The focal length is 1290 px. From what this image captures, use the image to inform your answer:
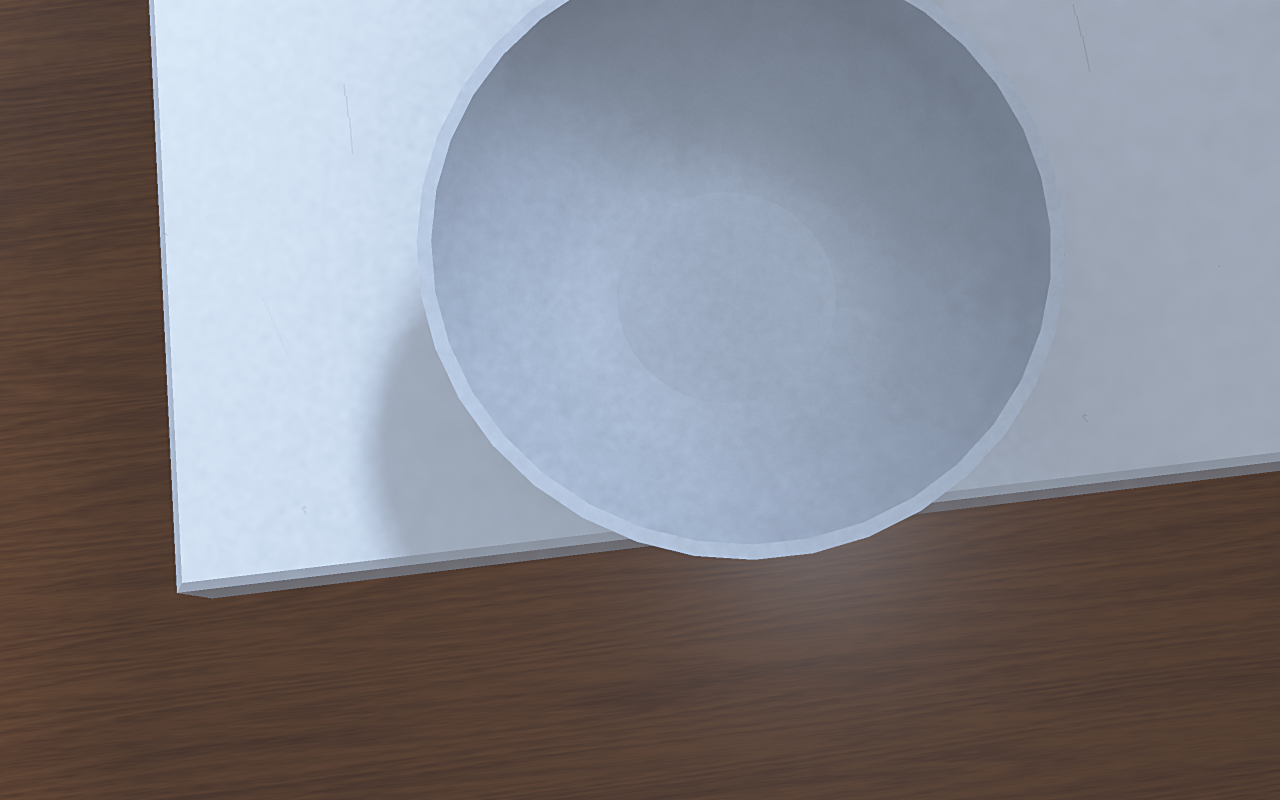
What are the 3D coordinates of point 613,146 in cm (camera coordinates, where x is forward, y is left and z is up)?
(31.3, 0.6, 6.1)

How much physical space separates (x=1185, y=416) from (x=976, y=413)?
0.073 meters

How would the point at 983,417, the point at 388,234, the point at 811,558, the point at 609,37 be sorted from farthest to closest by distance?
1. the point at 811,558
2. the point at 388,234
3. the point at 609,37
4. the point at 983,417

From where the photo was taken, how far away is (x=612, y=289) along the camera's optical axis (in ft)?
1.031

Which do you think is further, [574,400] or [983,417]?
[574,400]

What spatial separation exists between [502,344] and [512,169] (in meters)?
0.041

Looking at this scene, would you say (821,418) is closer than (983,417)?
No

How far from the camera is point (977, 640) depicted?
36.46 inches

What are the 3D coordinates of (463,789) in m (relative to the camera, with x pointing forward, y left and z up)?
(0.905, 0.124, -0.273)

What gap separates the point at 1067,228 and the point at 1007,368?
68mm

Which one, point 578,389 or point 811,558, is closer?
point 578,389

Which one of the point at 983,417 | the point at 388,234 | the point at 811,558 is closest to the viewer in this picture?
the point at 983,417

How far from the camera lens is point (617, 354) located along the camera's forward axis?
311mm

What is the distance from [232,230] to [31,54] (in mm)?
822

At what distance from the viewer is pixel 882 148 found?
1.010 feet

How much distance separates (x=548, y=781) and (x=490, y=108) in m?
0.706

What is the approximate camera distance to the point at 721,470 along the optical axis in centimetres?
29.8

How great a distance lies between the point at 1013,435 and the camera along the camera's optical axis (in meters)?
0.312

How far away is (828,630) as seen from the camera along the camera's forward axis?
0.927m

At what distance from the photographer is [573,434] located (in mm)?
291

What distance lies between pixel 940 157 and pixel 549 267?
0.095 metres

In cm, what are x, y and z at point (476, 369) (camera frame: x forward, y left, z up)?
(27.4, 3.5, 0.6)

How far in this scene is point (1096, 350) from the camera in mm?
316
